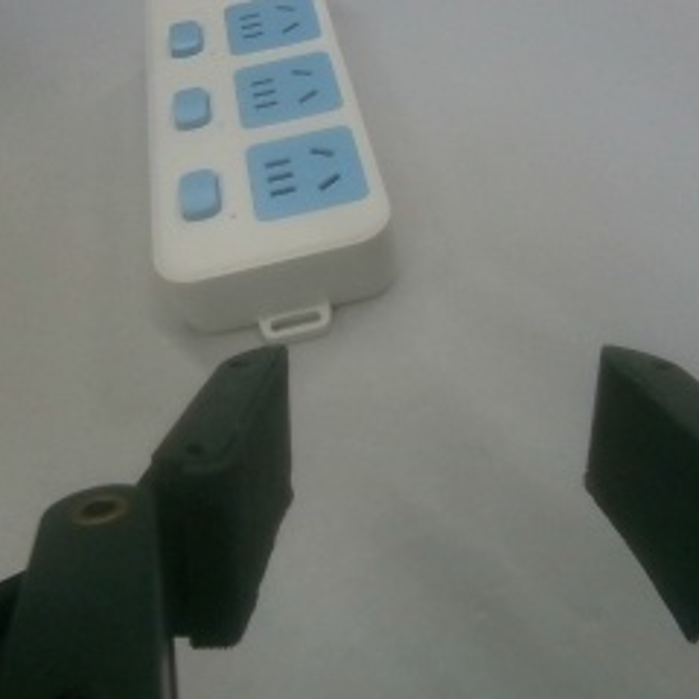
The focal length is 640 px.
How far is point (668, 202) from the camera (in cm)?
21.7
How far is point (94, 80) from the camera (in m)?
0.28
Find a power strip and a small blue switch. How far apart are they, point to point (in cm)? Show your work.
Power strip: pixel (269, 196), depth ≈ 19.0 cm
Small blue switch: pixel (199, 182), depth ≈ 19.4 cm
Offset in the image plane ≈ 2.3 cm
Depth offset = 19.4 − 19.0 = 0.4 cm
Total distance = √(offset in the image plane² + depth offset²) = √(2.3² + 0.4²) = 2.3 cm
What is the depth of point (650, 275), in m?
0.20
